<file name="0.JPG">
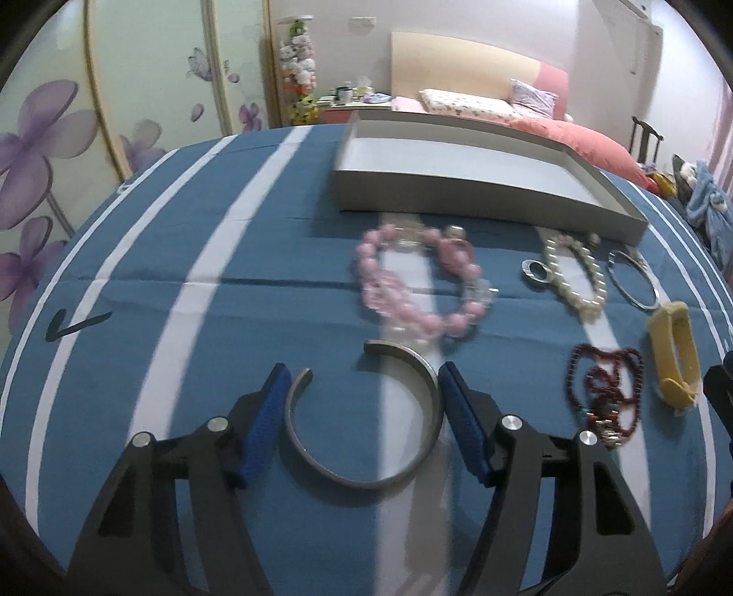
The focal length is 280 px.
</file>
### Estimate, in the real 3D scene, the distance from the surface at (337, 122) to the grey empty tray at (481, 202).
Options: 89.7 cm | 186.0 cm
186.0 cm

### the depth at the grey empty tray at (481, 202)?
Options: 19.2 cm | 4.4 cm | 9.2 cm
19.2 cm

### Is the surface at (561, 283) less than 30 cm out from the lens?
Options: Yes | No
Yes

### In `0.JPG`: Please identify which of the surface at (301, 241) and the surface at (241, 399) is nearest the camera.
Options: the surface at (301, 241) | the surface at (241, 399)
the surface at (241, 399)

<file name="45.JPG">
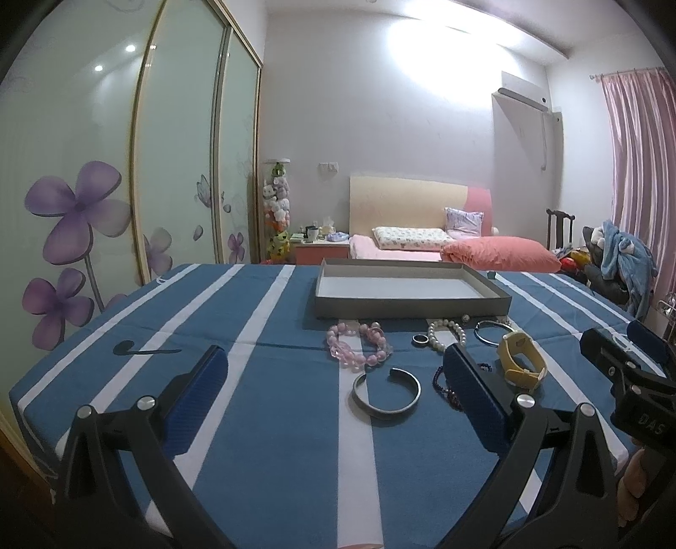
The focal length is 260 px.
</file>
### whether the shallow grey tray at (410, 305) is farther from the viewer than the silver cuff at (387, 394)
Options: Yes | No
Yes

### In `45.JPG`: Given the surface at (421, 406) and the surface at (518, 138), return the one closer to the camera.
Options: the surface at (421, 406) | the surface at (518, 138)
the surface at (421, 406)

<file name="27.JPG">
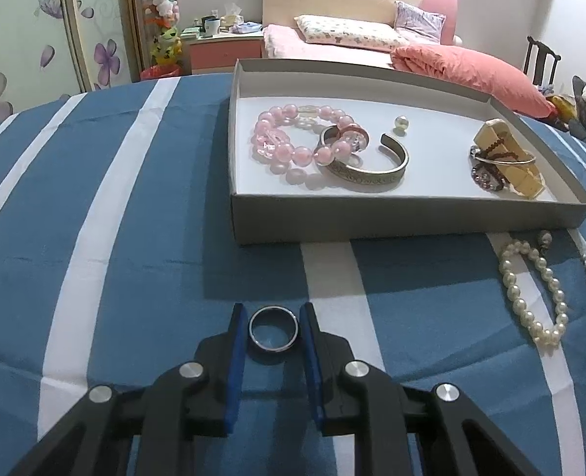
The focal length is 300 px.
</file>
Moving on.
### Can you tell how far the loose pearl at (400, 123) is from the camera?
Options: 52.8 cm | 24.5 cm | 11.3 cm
24.5 cm

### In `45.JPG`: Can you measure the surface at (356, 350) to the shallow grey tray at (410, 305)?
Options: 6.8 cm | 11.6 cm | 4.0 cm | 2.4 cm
11.6 cm

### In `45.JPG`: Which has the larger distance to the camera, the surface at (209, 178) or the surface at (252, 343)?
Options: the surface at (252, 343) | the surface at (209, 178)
the surface at (209, 178)

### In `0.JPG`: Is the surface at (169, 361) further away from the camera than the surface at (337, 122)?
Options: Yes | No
No

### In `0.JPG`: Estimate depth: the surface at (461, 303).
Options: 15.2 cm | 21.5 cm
15.2 cm

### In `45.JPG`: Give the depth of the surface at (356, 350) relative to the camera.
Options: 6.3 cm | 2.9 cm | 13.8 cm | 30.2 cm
30.2 cm

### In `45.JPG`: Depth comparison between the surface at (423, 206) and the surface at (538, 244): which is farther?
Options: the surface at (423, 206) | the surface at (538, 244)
the surface at (423, 206)

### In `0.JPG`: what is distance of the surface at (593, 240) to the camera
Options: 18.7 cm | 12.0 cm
18.7 cm

